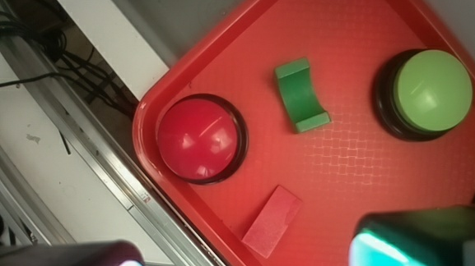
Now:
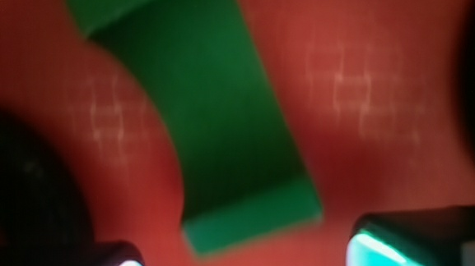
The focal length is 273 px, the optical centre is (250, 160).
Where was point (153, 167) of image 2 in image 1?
[279, 123]
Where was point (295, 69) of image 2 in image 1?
[327, 95]
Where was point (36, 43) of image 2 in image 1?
[245, 81]
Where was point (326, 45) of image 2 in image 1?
[336, 88]
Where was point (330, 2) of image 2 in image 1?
[337, 76]
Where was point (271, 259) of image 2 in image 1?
[316, 161]
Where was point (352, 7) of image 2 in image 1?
[344, 78]
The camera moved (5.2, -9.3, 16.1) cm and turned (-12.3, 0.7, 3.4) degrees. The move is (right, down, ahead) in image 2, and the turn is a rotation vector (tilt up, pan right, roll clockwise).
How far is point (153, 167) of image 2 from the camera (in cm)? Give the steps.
Same point in image 1: (279, 123)
Lens distortion: small
Without the rotation = (279, 123) rotated by (12.3, -0.7, -3.4) degrees = (273, 59)
Parallax in x = 273 − 153 = 120 px
Pixels from centre = 273 − 250 = 23 px
Depth = (focal length × move right − pixels from centre × move ahead) ÷ parallax = (273 × 5.2 − 23 × 16.1) ÷ 120 = (1419.6 − 370.3) ÷ 120 = 1049.3 ÷ 120 = 8.7 cm
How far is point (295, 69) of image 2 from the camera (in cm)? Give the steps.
Same point in image 1: (327, 95)
Lens distortion: small
Without the rotation = (327, 95) rotated by (12.3, -0.7, -3.4) degrees = (323, 24)
Parallax in y = 24 − 69 = -45 px
Pixels from centre = 24 − 160 = -136 px
Depth = (focal length × move down − pixels from centre × move ahead) ÷ parallax = (273 × (-9.3) − (-136) × 16.1) ÷ (-45) = (-2538.9 − (-2189.6)) ÷ (-45) = -349.3 ÷ (-45) = 7.8 cm
